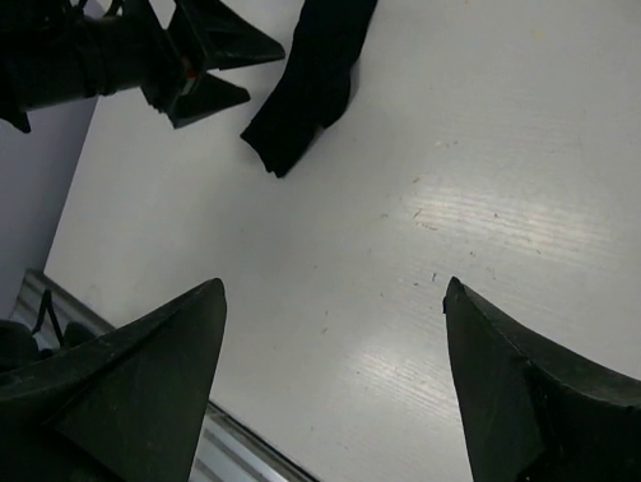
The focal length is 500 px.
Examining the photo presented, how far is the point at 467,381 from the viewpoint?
118mm

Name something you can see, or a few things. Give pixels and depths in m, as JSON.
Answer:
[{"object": "socks", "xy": [317, 54], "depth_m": 0.482}]

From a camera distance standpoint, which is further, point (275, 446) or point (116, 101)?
point (116, 101)

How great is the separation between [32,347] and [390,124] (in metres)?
0.438

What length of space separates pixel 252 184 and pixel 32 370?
44.0 cm

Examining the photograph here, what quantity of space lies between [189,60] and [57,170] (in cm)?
52.5

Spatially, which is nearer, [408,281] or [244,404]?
[408,281]

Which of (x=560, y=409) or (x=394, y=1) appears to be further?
(x=394, y=1)

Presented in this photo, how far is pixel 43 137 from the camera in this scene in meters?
0.791

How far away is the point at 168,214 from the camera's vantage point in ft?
1.987

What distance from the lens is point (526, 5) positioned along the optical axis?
35.6 centimetres

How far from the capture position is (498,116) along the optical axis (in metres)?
0.355

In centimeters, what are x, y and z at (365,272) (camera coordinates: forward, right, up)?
(40.9, 3.7, -2.5)

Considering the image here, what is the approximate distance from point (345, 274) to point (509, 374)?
335 millimetres

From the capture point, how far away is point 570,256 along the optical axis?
1.009 feet

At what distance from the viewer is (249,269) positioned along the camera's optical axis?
1.637 feet

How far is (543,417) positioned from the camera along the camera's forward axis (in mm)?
70

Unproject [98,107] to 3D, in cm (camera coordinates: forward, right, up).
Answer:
(78.8, -34.1, 20.6)
